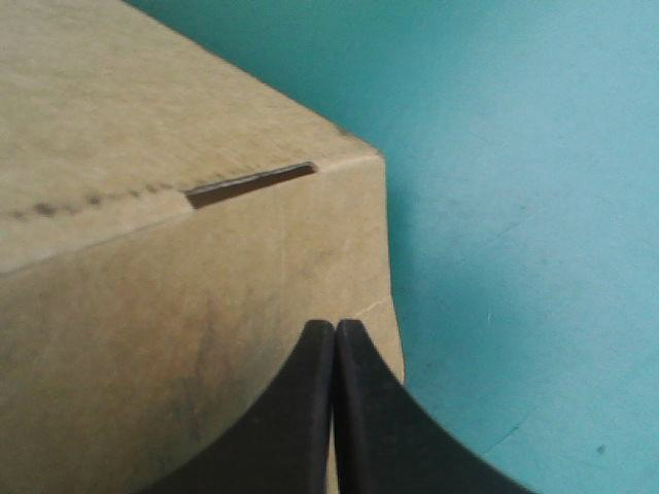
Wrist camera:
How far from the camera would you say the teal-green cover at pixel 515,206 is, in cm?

25.2 centimetres

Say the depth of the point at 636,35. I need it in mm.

243 millimetres

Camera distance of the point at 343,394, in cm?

9.4 centimetres

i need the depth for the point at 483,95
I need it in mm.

259 millimetres

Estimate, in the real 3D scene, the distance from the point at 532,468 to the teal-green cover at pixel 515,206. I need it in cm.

12.5 centimetres

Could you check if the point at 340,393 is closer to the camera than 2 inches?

nope

